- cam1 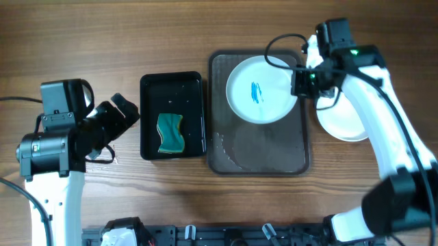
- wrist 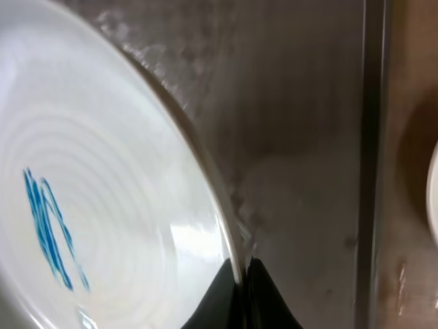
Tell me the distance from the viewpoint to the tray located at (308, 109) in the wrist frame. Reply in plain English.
Along the camera's viewing axis, the tray located at (308, 109) in the wrist frame is 22.5 cm out.
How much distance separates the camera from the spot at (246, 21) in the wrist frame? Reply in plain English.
Along the camera's viewing axis, the spot at (246, 21) in the wrist frame is 22.7 cm out.
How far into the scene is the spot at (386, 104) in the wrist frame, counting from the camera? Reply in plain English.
The estimated depth of the spot at (386, 104) in the wrist frame from the camera is 20.5 cm.
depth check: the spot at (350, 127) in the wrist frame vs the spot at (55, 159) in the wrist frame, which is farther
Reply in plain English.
Of the spot at (350, 127) in the wrist frame and the spot at (55, 159) in the wrist frame, the one sitting further away is the spot at (350, 127) in the wrist frame.
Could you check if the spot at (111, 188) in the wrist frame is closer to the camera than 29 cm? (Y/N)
Y.
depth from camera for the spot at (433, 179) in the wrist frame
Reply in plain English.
The spot at (433, 179) in the wrist frame lies at roughly 19.6 cm from the camera.
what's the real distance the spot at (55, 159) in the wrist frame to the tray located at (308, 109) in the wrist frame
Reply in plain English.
From the spot at (55, 159) in the wrist frame to the tray located at (308, 109) in the wrist frame it is 17.3 cm.
